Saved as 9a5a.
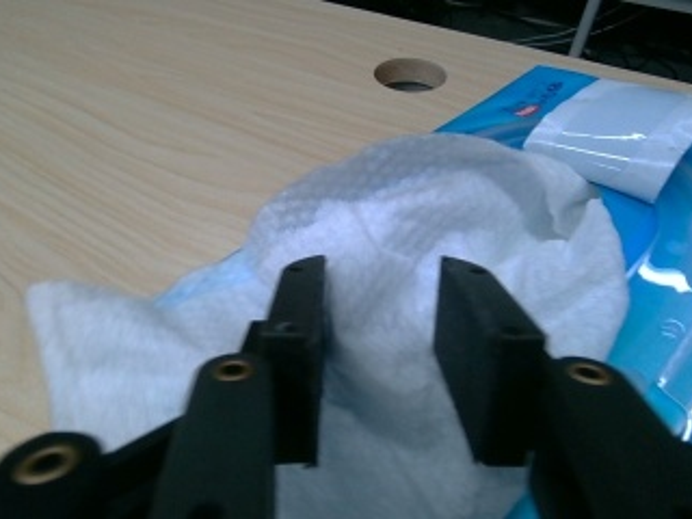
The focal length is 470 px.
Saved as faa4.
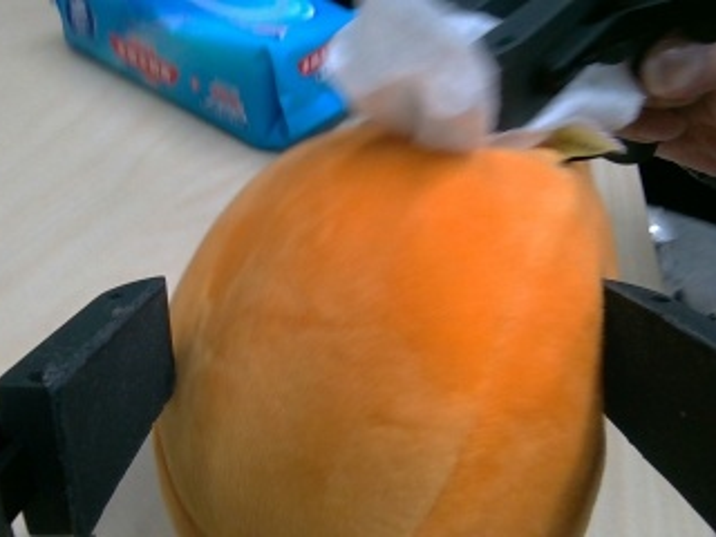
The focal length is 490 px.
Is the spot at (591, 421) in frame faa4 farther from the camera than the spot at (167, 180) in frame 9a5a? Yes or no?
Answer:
No.
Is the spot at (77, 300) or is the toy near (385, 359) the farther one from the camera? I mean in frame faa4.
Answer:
The spot at (77, 300).
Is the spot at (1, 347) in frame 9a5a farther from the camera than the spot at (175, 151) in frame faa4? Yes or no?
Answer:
No.
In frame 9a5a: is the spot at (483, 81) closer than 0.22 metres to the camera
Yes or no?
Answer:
No.
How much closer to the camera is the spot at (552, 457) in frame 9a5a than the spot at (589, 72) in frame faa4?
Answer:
0.062 metres.
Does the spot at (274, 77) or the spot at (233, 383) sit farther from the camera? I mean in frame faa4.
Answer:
The spot at (274, 77).
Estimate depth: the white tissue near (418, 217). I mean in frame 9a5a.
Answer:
0.136 metres.
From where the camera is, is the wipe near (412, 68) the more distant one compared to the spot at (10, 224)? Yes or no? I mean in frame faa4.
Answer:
No.
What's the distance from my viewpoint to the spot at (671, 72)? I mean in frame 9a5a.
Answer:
1.740 metres.
